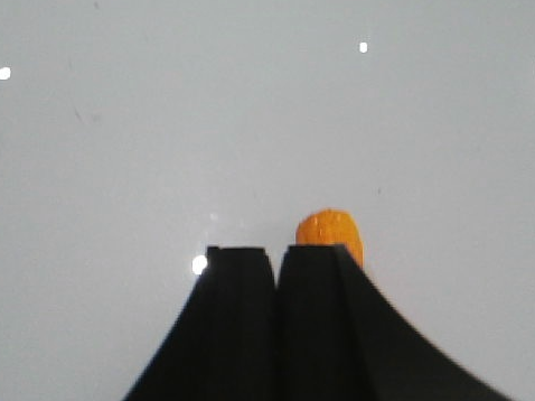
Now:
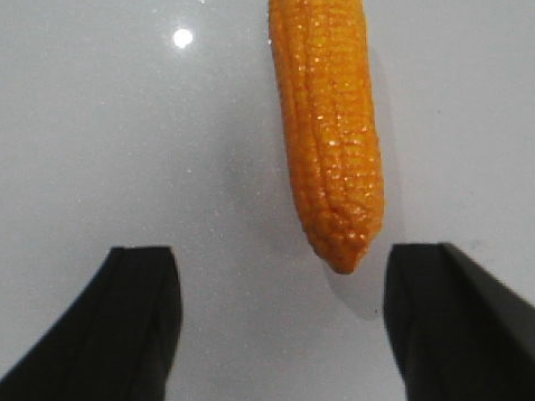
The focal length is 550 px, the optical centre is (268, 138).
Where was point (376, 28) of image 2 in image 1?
[370, 253]
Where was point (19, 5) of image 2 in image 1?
[122, 228]
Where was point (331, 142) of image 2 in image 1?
hidden
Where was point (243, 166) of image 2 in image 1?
hidden
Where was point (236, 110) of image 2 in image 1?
hidden
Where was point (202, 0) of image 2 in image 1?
[245, 229]
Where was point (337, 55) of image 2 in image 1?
hidden
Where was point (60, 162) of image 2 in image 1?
[141, 342]
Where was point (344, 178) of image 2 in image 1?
hidden
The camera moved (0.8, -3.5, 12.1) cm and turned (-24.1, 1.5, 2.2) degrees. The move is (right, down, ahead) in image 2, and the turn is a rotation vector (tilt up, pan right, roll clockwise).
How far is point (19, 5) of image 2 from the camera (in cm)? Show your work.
In image 1: (122, 228)
Lens distortion: small
With the camera's turn undone = (122, 228) rotated by (24.1, -1.5, -2.2) degrees = (102, -1)
Shift in x = 102 - 19 = 83 px
Pixels from centre = 102 - 268 = -166 px
Depth = (focal length * move right - pixels from centre * move ahead) / shift = (550 * 0.8 - (-166) * 12.1) / 83 = (440 - (-2008.6)) / 83 = 2448.6 / 83 = 29.5 cm
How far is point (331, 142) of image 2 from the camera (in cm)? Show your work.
In image 1: hidden, so can't triangulate
Estimated depth ~ 21.3 cm
